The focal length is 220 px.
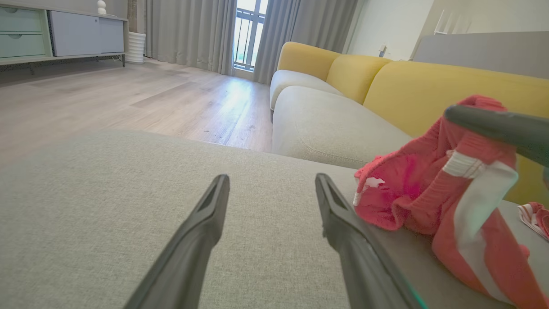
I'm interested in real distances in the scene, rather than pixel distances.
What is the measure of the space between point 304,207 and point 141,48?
3.25 m

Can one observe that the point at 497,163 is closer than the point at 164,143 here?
Yes

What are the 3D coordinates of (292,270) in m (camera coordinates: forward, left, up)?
(0.193, -0.016, -0.104)

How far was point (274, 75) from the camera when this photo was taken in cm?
240.6

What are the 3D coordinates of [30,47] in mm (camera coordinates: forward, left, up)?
(1374, 1634, 722)

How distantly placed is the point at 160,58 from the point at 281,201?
3.84 metres

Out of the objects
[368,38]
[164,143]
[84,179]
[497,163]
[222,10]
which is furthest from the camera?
[222,10]

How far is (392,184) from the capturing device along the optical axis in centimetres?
24.6

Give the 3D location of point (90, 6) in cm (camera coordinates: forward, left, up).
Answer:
(214.6, 186.6, 149.9)

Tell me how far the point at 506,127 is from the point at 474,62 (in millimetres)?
1442

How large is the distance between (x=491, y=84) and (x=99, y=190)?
107.8 cm

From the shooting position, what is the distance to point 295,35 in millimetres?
3302

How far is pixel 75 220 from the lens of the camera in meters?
0.19

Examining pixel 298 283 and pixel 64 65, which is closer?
pixel 298 283

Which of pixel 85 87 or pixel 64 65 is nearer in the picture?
pixel 85 87

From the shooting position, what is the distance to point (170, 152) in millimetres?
346

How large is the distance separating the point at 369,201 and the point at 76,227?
0.990 ft

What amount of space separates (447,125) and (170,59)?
3.91 meters

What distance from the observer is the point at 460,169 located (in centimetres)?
15.7

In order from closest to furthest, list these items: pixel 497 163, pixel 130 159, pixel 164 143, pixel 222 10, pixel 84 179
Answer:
pixel 497 163 → pixel 84 179 → pixel 130 159 → pixel 164 143 → pixel 222 10

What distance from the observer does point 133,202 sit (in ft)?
0.74

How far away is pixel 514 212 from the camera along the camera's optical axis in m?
0.42

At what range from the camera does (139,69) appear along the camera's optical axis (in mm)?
2477
